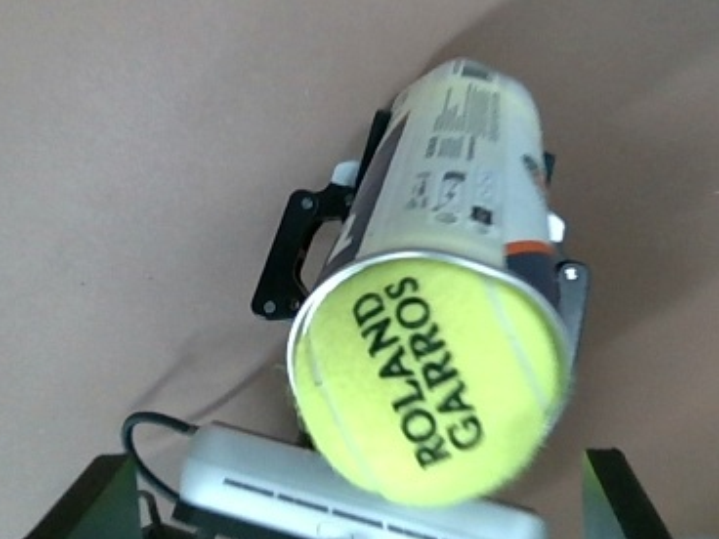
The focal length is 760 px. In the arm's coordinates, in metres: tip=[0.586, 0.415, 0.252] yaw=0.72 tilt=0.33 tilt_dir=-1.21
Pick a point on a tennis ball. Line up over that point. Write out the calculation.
Tennis ball: pixel (430, 370)
Where the gripper would land: (380, 377)
Offset right in the picture ≈ 0.013 m
Offset up in the picture ≈ 0.002 m
Picture right, in the arm's axes = (cos(yaw), sin(yaw)) = (cos(0.72), sin(0.72)) = (0.752, 0.659)
Picture up, in the arm's axes = (-sin(yaw), cos(yaw)) = (-0.659, 0.752)
Move = offset right × picture right + offset up × picture up = 0.013 × (0.752, 0.659) + 0.002 × (-0.659, 0.752) = (0.008, 0.010) m
New position = tip + move = (0.586, 0.415) + (0.008, 0.010) = (0.594, 0.425) m
Distance to move = √(0.008² + 0.010²) = 0.013 m
Lined up already (within 0.02 m)? 0.013 < 0.02, so yes
